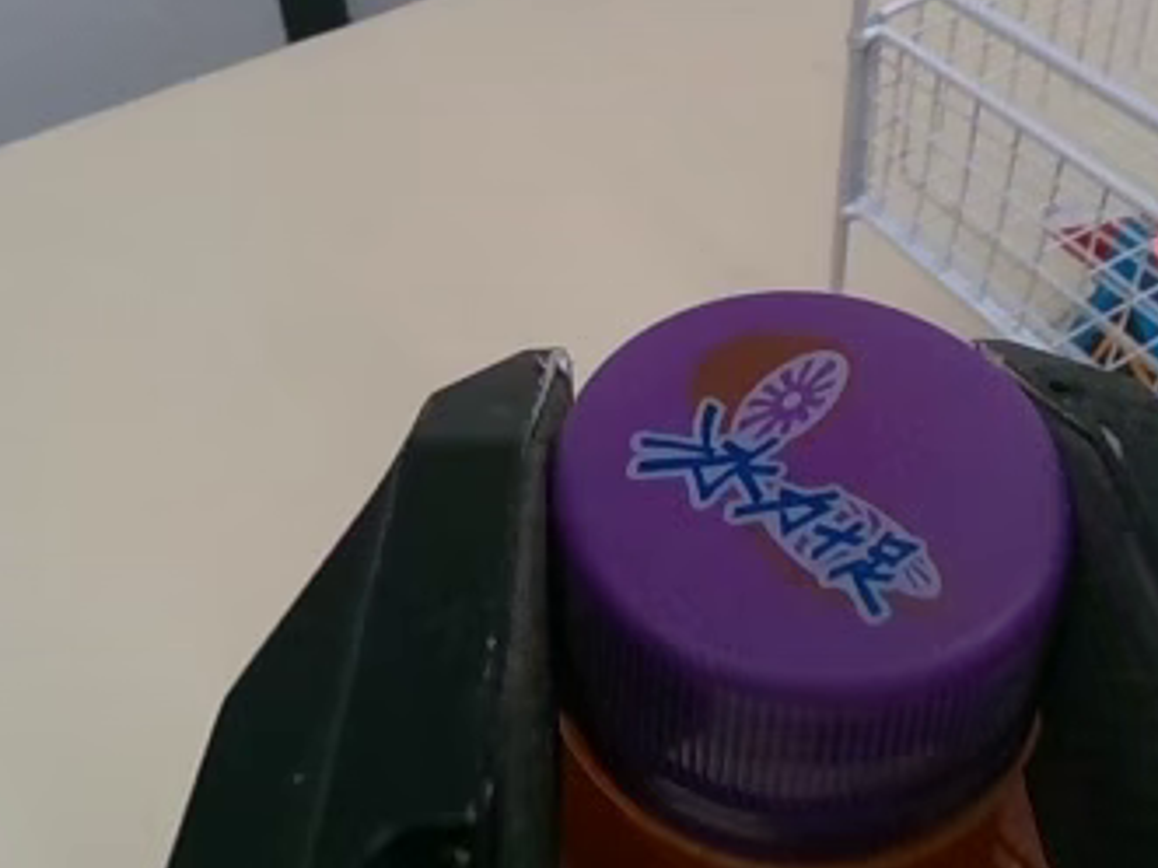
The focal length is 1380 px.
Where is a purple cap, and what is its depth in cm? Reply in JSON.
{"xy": [809, 523], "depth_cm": 7.5}
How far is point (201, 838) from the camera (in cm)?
6.0
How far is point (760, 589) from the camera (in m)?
0.072
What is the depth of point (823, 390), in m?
0.083
